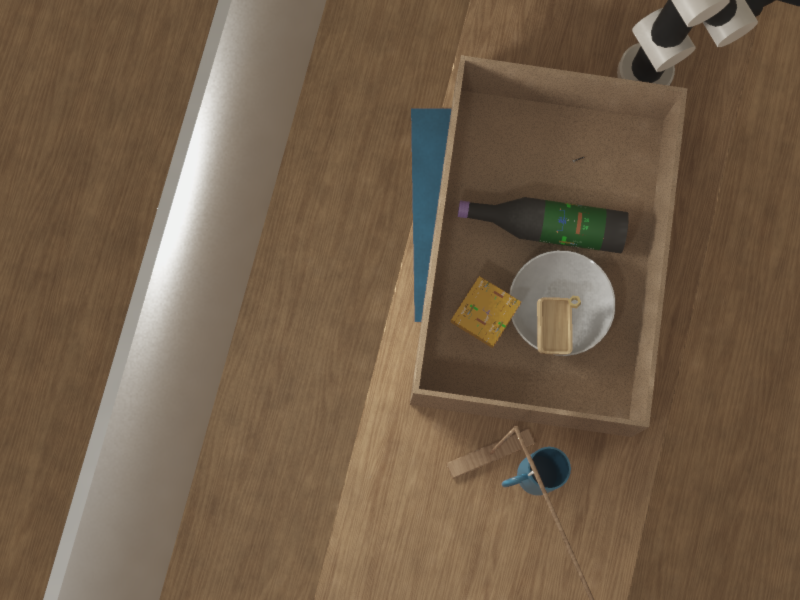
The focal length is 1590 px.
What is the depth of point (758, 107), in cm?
383.2
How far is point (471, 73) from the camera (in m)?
2.84
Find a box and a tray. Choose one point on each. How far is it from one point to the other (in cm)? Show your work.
Box: pixel (485, 312), depth ≈ 278.6 cm
Tray: pixel (554, 326), depth ≈ 279.5 cm
Offset across the image ≈ 12.4 cm
Depth offset = 279.5 − 278.6 = 0.9 cm
Total distance = √(offset across the image² + depth offset²) = √(12.4² + 0.9²) = 12.4 cm
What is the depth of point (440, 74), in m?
3.82
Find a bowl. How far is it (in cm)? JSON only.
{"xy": [565, 283], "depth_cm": 287.2}
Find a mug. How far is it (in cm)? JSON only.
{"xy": [547, 468], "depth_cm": 256.2}
